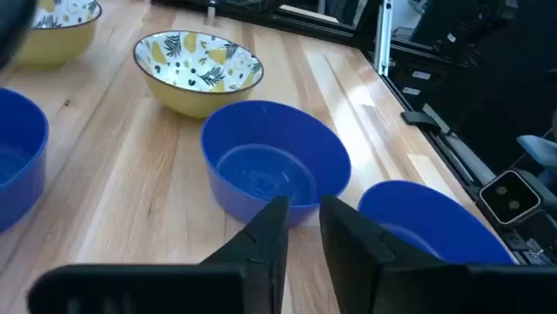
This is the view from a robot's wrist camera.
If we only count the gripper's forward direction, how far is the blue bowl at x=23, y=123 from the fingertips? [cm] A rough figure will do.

9 cm

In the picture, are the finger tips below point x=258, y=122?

yes

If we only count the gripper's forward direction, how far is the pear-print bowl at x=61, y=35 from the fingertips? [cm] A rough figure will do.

18 cm

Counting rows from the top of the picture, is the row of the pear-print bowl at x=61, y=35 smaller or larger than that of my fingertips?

smaller

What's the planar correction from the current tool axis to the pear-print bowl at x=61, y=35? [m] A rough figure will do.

0.21 m to the left, 0.08 m up

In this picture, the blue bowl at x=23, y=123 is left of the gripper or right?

left

